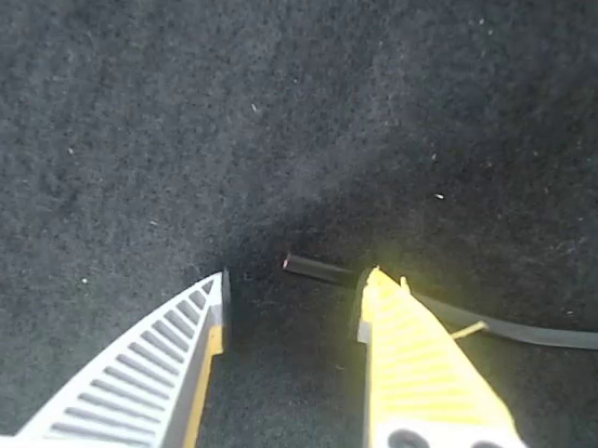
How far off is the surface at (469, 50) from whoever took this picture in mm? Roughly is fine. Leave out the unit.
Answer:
102
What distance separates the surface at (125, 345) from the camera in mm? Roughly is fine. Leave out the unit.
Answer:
87
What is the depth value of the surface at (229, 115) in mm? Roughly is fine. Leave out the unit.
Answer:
104
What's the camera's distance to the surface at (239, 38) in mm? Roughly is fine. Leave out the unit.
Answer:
100
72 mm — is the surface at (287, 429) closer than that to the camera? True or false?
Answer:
False
